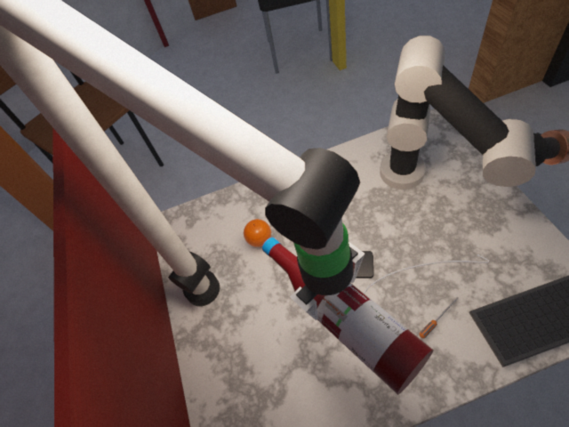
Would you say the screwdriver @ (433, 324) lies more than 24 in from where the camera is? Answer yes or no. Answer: Yes.
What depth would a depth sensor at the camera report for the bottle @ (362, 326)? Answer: 21.5 in.
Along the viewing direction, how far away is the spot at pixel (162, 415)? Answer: 29.8 in.
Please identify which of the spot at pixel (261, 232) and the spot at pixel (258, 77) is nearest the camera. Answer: The spot at pixel (261, 232).
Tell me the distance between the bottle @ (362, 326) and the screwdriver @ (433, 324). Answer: 17.8 in.
